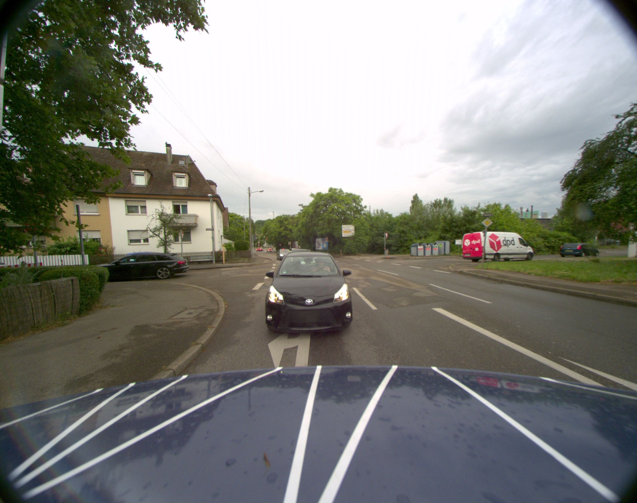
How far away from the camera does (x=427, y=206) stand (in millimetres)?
41769

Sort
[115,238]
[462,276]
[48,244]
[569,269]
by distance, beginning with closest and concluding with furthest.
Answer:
[48,244], [569,269], [462,276], [115,238]

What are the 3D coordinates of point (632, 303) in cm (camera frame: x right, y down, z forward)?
(818, 130, 585)

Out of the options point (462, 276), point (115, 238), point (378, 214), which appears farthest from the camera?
point (378, 214)

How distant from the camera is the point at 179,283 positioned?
37.6 ft

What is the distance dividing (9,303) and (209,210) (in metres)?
21.5

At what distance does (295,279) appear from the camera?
5948 mm

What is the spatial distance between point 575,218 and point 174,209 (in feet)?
102

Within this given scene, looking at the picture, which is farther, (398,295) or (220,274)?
(220,274)

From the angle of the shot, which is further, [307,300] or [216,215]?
[216,215]

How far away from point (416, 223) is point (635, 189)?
3490cm

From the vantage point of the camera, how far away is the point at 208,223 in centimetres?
2353

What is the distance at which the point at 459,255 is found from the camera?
27.8 m

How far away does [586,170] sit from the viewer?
11.5 meters

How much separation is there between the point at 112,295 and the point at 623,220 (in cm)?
2056

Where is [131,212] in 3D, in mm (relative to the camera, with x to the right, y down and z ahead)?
(-18084, -4032, 21508)

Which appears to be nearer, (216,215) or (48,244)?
(48,244)

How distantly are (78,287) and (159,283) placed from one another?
7563 mm

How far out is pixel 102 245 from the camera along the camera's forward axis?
20.6 m

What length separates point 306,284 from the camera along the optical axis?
183 inches

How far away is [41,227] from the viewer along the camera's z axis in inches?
210

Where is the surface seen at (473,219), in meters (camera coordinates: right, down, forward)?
(21.93, -4.88, 31.92)

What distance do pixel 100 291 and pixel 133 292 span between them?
9.78 feet
